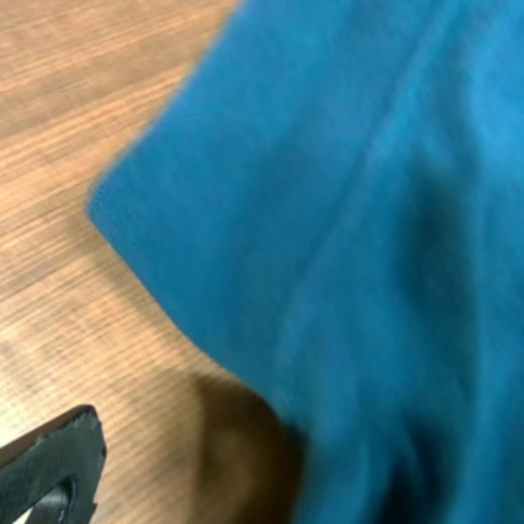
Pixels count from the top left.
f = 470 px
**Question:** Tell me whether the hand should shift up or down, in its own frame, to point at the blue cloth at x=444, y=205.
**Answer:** To aim directly at the blue cloth at x=444, y=205, the end effector must shift, in its own frame, up.

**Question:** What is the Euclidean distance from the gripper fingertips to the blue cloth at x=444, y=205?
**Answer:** The separation between the fingertips and the blue cloth at x=444, y=205 measures 8 centimetres.

